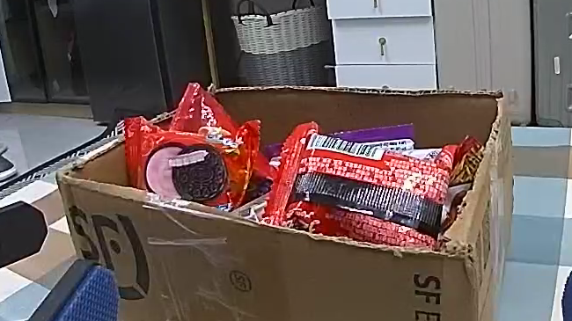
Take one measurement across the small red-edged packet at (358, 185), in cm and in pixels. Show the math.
Physical span ~ 6.2 cm
Edges: (278, 172), (445, 200)
Span in the image = sqrt((445 - 278)**2 + (200 - 172)**2) = 169 px
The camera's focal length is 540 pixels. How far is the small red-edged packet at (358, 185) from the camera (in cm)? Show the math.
Depth = focal length * physical span / span in the image = 540 * 6.2 / 169 = 19.8 cm
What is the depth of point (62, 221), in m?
0.403
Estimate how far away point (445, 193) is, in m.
0.192
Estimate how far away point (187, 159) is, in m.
0.261
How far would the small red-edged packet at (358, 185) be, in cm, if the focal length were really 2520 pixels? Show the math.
Depth = focal length * physical span / span in the image = 2520 * 6.2 / 169 = 92.4 cm
